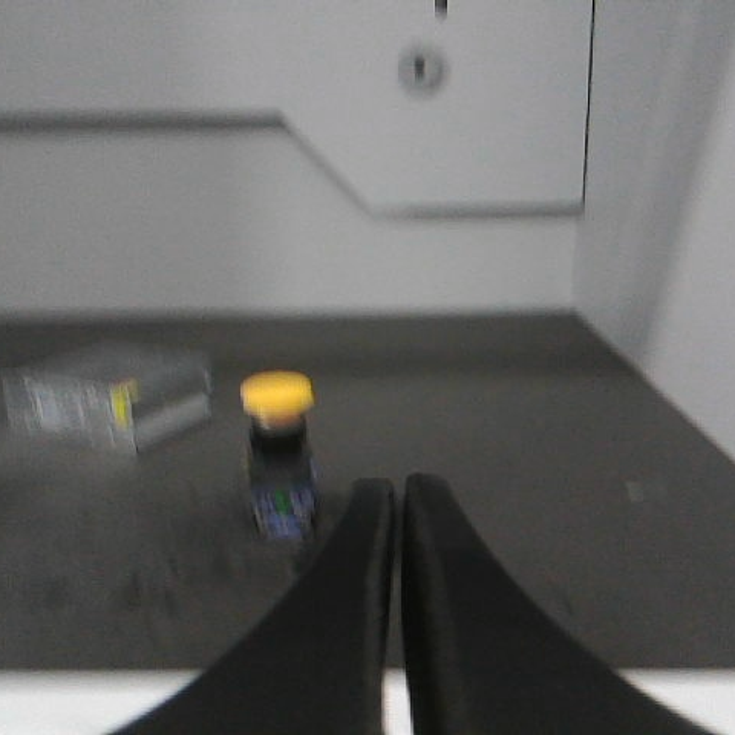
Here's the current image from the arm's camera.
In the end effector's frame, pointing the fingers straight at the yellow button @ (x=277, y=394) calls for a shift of 61 millimeters to the left and 102 millimeters down.
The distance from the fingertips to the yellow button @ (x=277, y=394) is 297 millimeters.
